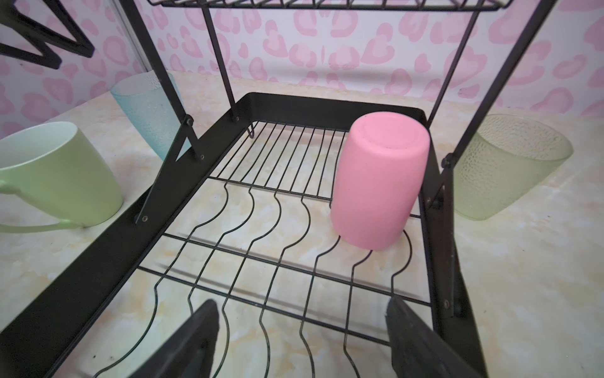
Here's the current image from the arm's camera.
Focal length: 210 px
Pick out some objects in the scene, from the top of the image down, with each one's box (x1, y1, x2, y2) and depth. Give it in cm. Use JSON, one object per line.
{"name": "black metal dish rack", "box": [0, 0, 556, 377], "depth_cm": 20.7}
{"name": "clear blue glass", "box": [110, 71, 191, 160], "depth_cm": 27.0}
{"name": "pink cup", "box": [331, 112, 430, 250], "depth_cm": 15.3}
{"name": "clear green glass", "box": [454, 114, 573, 220], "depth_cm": 19.0}

